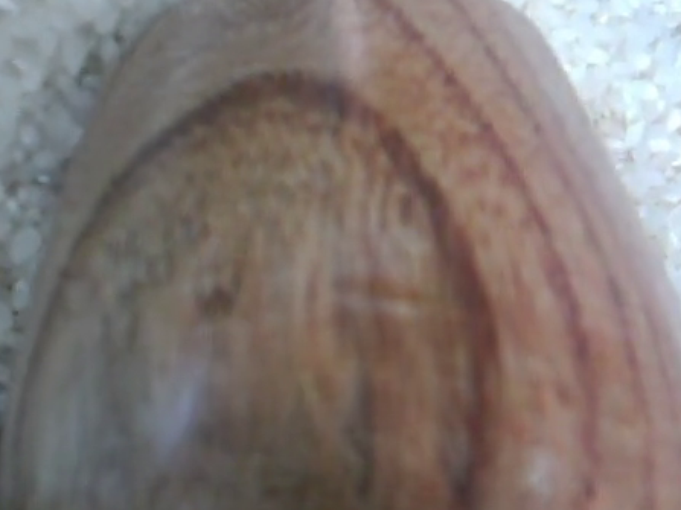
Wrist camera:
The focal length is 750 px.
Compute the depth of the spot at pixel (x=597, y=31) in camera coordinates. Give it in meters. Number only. 0.126
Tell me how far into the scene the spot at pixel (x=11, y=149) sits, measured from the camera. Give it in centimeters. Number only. 9.7
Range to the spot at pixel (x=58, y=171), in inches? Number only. 3.9
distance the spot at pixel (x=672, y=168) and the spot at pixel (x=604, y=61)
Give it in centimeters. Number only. 2.2
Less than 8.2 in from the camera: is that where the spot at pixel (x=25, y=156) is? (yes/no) Yes
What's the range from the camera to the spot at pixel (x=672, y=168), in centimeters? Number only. 12.9
